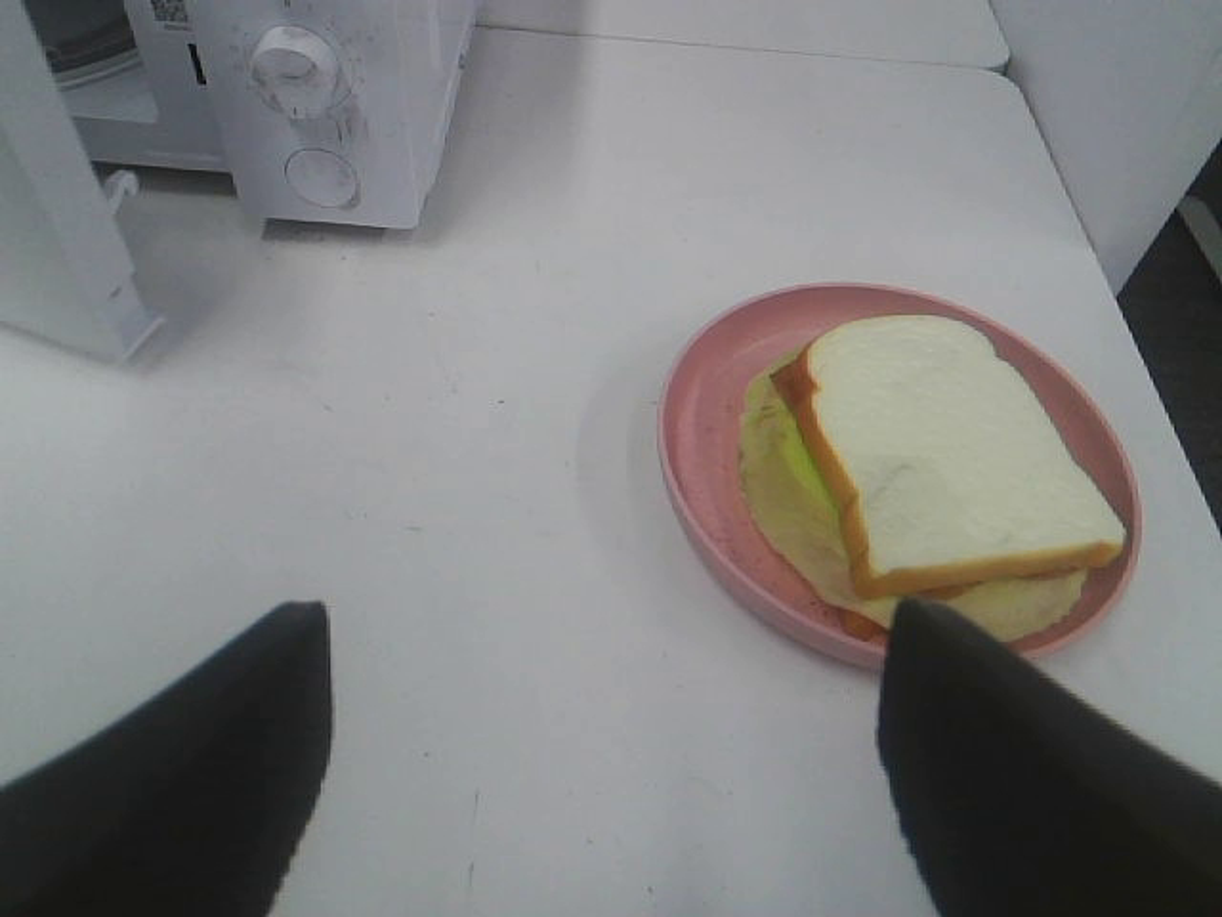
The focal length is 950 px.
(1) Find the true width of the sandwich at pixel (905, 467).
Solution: 0.130 metres
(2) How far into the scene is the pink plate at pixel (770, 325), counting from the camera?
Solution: 0.479 metres
